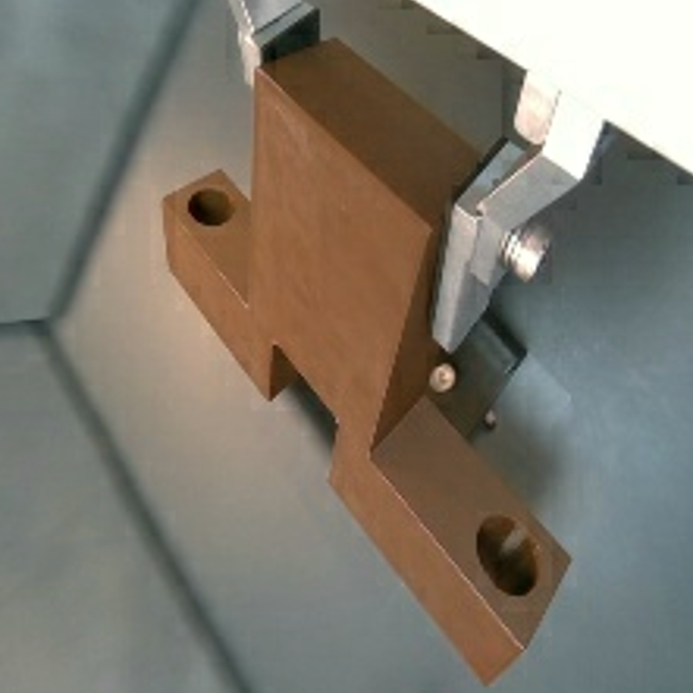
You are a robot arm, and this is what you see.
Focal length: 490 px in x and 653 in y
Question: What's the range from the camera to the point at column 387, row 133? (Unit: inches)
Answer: The camera is 4.9 inches from the point at column 387, row 133.

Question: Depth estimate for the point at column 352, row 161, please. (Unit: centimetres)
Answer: 11.7 centimetres or so.

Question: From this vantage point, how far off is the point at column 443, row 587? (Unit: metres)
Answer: Roughly 0.144 metres from the viewpoint.

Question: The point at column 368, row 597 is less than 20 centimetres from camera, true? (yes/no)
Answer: no

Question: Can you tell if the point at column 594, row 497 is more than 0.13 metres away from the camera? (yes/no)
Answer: yes

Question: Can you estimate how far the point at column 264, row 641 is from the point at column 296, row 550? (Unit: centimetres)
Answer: Estimated: 5.1 centimetres.

